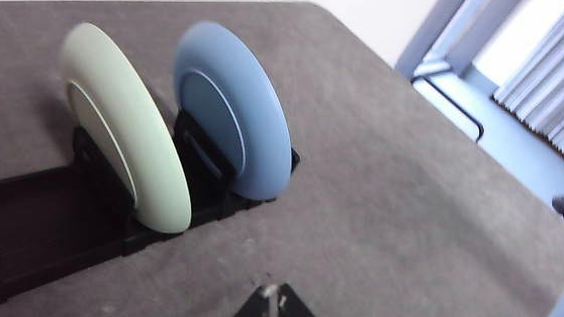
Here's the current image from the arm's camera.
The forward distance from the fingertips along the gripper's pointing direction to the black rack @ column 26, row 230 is 28.0 cm.
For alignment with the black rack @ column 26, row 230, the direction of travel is left.
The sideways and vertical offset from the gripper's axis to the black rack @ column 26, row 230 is 22.9 cm left and 11.3 cm down.
